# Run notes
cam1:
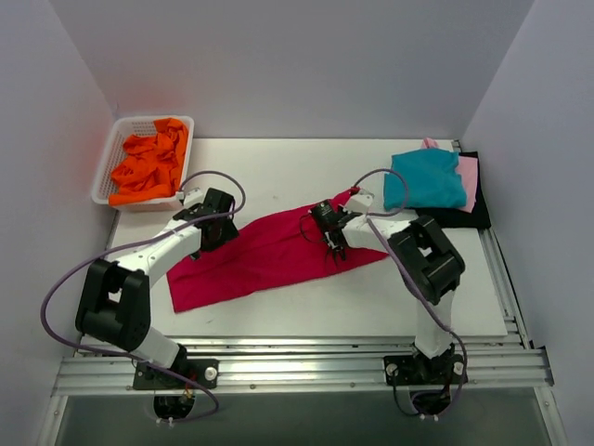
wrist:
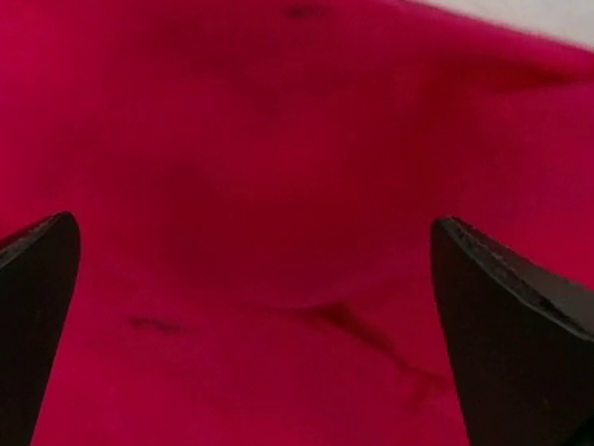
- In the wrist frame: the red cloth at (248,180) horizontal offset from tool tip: Left: 0.4 centimeters.
